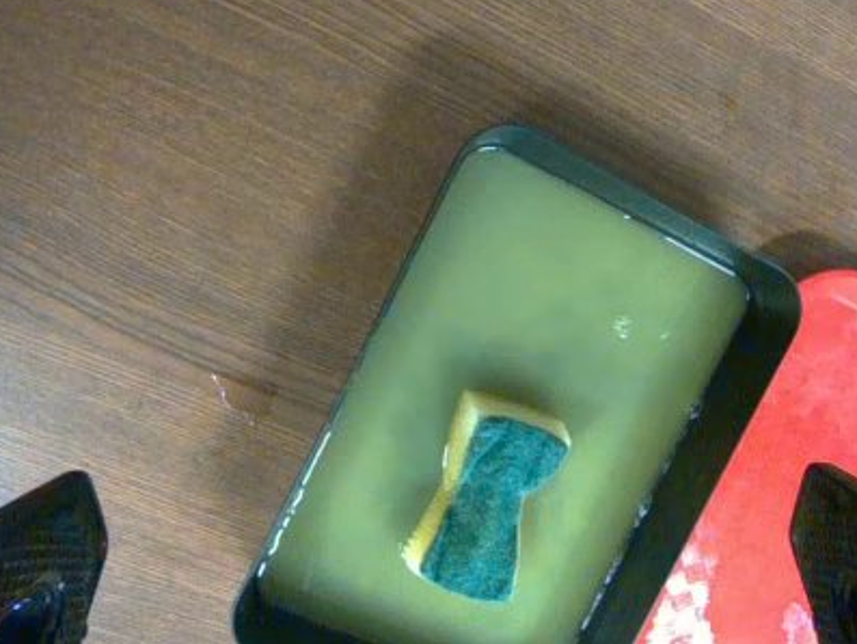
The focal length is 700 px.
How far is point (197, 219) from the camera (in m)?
0.327
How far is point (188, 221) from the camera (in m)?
0.326
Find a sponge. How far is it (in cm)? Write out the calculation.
Pixel: (506, 444)
Edges: (450, 588), (521, 406)
Span in pixels = √((521 − 450)² + (588 − 406)²) = 195 px
True span ≈ 9.3 cm
Depth = focal length × true span / span in pixels = 700 × 9.3 / 195 = 33.4 cm
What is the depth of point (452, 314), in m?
0.347
